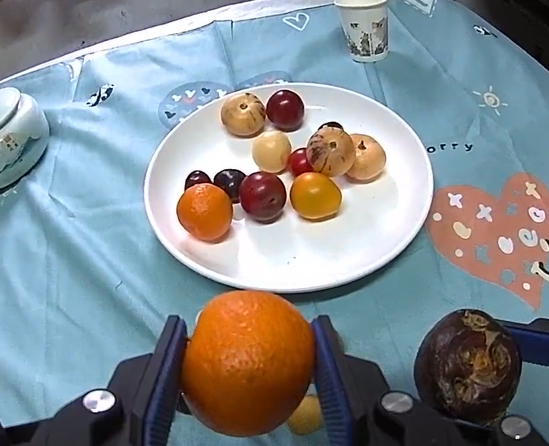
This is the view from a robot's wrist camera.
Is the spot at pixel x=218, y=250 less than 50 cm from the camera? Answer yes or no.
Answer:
yes
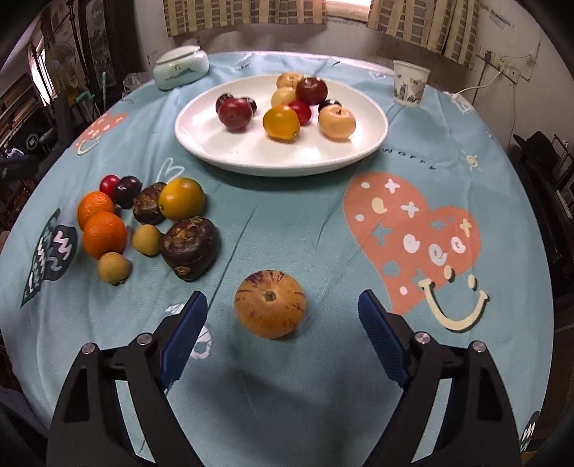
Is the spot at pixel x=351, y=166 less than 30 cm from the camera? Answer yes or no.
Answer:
yes
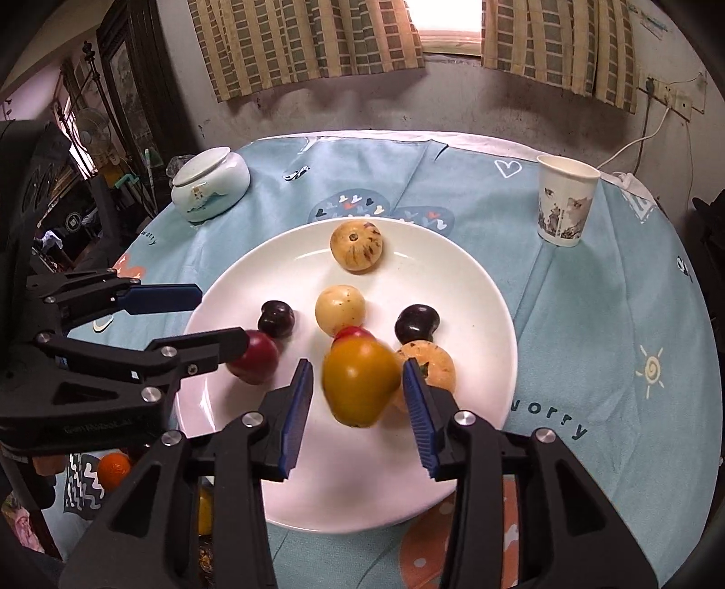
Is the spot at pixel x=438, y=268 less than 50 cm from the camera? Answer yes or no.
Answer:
yes
